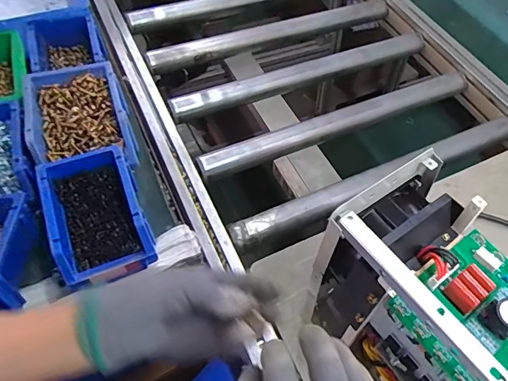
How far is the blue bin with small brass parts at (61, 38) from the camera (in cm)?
68.7
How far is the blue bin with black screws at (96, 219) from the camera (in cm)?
50.6
